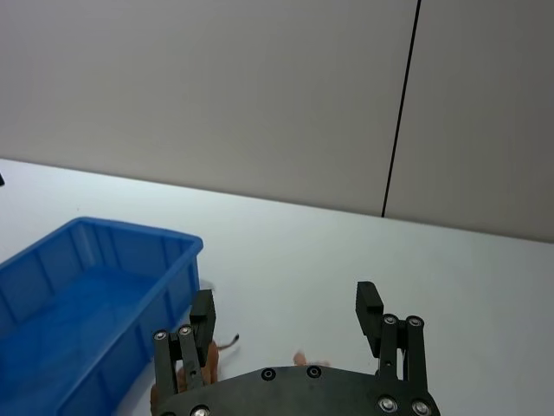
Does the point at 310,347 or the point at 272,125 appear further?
the point at 272,125

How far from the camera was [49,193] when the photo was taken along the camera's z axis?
2.088 feet

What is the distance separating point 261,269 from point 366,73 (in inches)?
12.09

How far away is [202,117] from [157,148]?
4.92 inches

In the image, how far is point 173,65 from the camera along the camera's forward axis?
56.4cm

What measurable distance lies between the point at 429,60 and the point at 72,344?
1.748ft

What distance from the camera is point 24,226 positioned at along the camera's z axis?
1.778 ft

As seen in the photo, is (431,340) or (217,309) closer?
(431,340)

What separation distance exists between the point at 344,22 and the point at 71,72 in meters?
0.500

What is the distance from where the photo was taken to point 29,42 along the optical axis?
2.039ft

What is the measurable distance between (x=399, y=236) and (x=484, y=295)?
140 mm

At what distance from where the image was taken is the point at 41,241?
0.376 metres

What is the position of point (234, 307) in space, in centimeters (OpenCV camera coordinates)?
(-4.7, 11.3, 39.1)

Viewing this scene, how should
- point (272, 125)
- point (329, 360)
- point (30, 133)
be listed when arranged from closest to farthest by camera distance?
point (329, 360) → point (272, 125) → point (30, 133)

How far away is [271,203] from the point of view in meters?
0.602

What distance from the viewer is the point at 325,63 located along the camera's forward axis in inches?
19.22

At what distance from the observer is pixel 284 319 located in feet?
1.231

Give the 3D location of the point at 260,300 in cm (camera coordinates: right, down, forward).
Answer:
(-1.8, 10.8, 40.1)

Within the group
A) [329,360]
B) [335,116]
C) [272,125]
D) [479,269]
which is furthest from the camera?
[272,125]

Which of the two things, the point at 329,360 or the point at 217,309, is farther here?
the point at 217,309

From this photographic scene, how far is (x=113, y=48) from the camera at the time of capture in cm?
58.0

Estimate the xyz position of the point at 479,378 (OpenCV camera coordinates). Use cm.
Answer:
(18.8, 15.6, 31.0)

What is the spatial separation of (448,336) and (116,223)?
396mm
